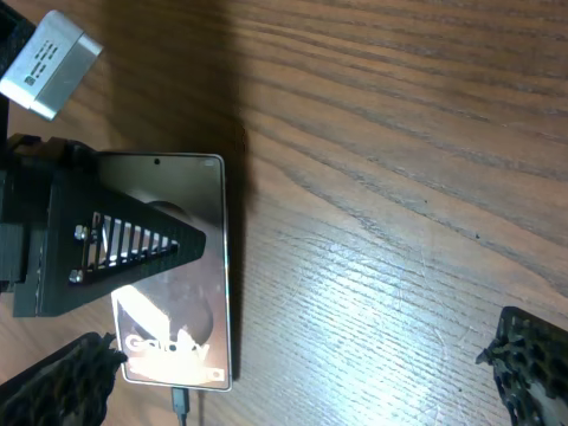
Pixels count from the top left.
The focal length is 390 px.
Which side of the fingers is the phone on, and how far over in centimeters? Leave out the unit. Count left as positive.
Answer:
8
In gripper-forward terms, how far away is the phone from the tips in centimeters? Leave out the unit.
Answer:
12
